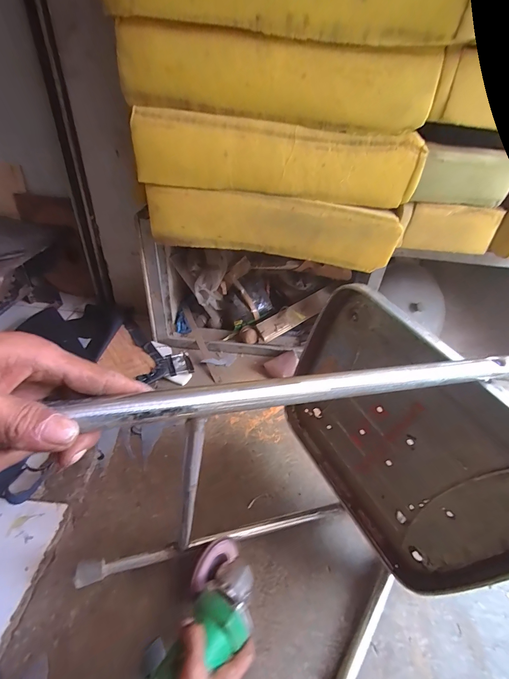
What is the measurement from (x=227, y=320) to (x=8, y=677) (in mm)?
815

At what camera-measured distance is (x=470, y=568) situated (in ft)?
1.357

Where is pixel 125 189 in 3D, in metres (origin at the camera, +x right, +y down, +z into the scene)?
(-0.353, -0.411, 0.846)

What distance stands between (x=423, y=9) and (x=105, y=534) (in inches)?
39.06

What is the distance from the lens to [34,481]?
58.9cm

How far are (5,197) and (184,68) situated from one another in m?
0.724

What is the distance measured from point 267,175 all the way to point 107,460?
0.683 metres

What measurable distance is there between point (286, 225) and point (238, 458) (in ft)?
1.711

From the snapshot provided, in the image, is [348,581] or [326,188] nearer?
[348,581]

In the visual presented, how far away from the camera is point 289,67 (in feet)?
1.695

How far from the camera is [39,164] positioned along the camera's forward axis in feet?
3.696

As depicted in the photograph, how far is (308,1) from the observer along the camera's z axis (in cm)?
47.7

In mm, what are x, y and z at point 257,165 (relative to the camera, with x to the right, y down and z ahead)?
(7, -342, 608)

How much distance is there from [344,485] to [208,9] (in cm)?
91.2

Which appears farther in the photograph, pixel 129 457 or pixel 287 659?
pixel 129 457

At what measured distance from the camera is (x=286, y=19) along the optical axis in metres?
0.496

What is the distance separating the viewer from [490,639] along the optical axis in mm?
481

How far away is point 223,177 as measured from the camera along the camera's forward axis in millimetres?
642

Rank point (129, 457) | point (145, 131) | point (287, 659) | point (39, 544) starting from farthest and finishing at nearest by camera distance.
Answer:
point (129, 457) > point (145, 131) > point (39, 544) > point (287, 659)

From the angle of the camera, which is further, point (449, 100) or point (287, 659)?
point (449, 100)

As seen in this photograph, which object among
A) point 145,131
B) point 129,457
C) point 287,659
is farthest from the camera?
point 129,457

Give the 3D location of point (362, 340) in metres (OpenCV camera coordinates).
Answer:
(0.168, 0.002, 0.480)

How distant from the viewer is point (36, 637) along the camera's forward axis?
442mm
